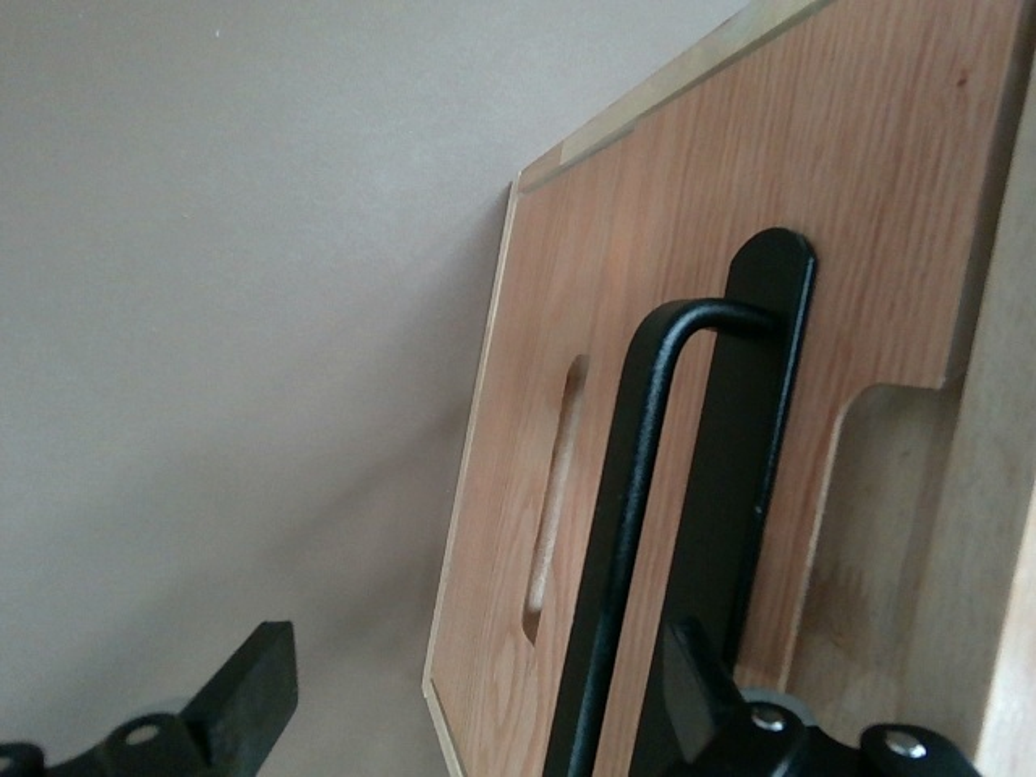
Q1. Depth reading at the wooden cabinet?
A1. 12.1 cm

